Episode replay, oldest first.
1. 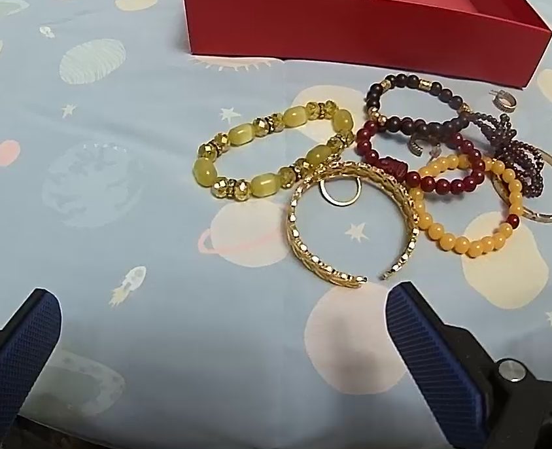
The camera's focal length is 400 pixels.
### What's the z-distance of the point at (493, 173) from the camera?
About 19.6cm

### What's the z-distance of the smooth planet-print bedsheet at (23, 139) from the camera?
About 18.8cm

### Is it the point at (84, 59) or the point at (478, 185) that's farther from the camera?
The point at (84, 59)

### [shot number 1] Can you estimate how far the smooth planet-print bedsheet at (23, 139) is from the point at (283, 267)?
About 15.8cm

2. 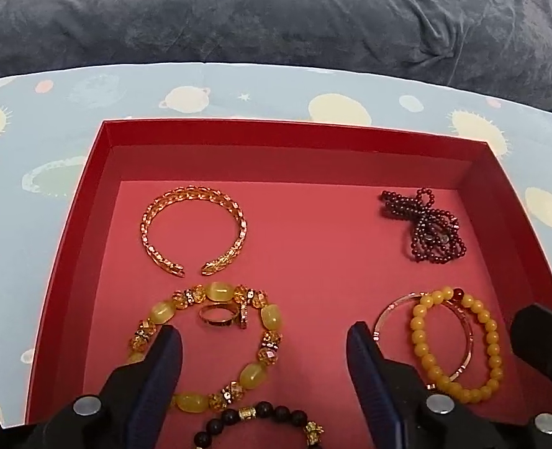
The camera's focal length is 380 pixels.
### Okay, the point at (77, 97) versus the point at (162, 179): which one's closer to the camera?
The point at (162, 179)

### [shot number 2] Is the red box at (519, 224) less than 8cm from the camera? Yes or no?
No

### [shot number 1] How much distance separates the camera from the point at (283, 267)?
About 16.4cm

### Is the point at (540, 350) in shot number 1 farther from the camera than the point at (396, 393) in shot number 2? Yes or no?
Yes

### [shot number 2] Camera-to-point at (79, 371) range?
About 15.2cm

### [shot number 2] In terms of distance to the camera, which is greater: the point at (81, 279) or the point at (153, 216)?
The point at (153, 216)

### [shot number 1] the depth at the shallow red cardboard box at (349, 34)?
About 21.4cm

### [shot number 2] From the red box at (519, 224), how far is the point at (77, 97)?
About 33.8cm

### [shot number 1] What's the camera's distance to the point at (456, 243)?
About 17.2cm

